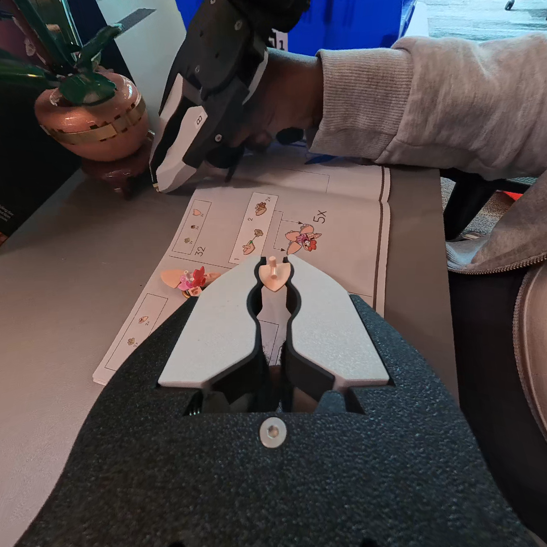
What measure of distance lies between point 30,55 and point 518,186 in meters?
0.549

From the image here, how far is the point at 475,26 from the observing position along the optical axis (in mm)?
2043

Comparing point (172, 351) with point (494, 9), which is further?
point (494, 9)

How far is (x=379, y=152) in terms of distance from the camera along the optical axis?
0.217 m

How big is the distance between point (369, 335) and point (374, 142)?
200mm

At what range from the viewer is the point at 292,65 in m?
0.177

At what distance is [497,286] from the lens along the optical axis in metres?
0.215

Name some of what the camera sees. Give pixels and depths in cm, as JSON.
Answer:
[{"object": "blue bin", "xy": [340, 23], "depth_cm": 25.3}, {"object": "open instruction booklet", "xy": [340, 207], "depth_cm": 20.5}, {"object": "pot", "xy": [91, 130], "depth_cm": 17.6}]

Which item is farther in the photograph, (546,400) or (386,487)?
(546,400)

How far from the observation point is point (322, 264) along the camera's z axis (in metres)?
0.181

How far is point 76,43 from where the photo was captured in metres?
0.174

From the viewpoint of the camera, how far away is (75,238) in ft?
0.675

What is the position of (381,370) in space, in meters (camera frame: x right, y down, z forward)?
(0.031, 0.028, 0.066)

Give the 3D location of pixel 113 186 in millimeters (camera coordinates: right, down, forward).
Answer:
(-150, -82, 215)

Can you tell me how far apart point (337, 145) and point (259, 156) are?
0.082 metres

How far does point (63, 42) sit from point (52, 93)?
37 millimetres

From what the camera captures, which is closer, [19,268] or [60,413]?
[60,413]

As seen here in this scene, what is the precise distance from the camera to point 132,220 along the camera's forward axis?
213mm
